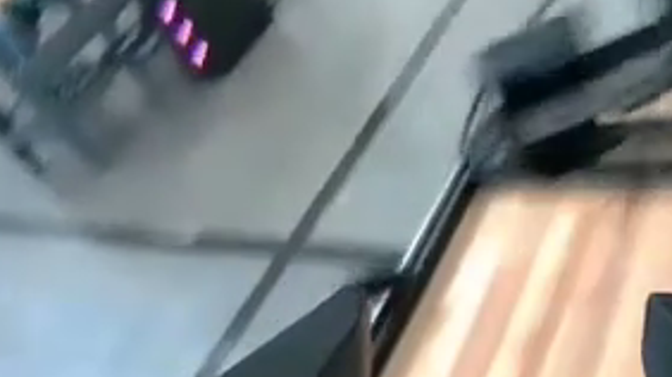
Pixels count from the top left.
Report the depth value at the spot at pixel (63,29). No need to be exact. Don't use digits.
=> three hundred fifty-one centimetres
Report the depth value at the spot at pixel (427,335). No need to be exact. Don't use digits.
=> sixty-six centimetres
Report the depth value at the spot at pixel (222,280). No need to be exact. Don't use digits.
=> two hundred fifty-one centimetres
Report the depth value at the spot at pixel (84,304). No need to be exact. Don't use digits.
=> two hundred eighty-two centimetres
Report the depth value at the spot at pixel (289,5). No need to be exact. Don't use digits.
=> four hundred nine centimetres
Report the depth value at the spot at pixel (399,41). No need to be exact. Don't use digits.
=> three hundred sixteen centimetres
What's the distance between the spot at pixel (468,256) and the spot at pixel (84,304)? No need to be exact. Don't use digits.
=> two hundred thirty-six centimetres
